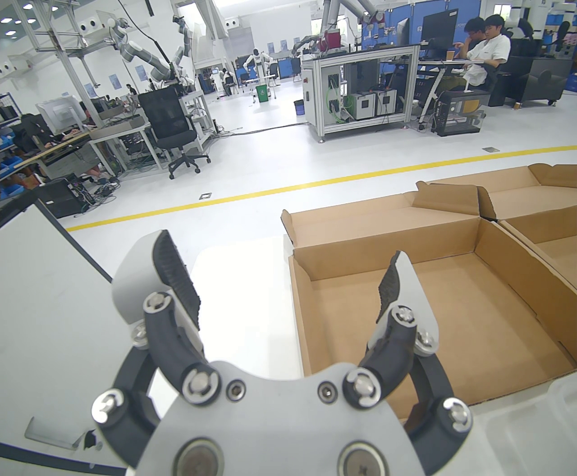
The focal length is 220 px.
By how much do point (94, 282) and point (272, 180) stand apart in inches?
79.86

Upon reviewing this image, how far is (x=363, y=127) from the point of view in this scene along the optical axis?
308.6 centimetres

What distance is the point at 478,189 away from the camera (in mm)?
340

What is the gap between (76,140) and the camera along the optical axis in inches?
117.70

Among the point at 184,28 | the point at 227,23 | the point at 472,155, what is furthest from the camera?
the point at 227,23

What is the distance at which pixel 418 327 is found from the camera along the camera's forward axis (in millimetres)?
84

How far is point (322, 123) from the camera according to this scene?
2.831m

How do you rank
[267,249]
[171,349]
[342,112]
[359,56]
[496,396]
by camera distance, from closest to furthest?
1. [171,349]
2. [496,396]
3. [267,249]
4. [359,56]
5. [342,112]

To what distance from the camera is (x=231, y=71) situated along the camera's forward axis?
5.668 meters

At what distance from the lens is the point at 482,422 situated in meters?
0.193

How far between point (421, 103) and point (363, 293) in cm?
355.8

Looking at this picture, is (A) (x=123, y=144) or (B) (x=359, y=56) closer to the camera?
(B) (x=359, y=56)

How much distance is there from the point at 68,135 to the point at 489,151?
213.94 inches

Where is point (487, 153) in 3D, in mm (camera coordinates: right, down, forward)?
(2078, -886, 2023)

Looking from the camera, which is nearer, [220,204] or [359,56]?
[220,204]

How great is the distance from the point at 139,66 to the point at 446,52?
16.302 ft

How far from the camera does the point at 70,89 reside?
3.476m

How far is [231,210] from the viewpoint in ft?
6.691

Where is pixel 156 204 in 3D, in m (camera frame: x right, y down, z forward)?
(-1.437, -0.420, 2.435)

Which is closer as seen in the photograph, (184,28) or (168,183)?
(168,183)

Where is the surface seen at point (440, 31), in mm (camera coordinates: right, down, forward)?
(1862, -2456, 2239)

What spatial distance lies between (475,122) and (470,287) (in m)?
3.370

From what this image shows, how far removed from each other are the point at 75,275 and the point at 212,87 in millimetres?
7096
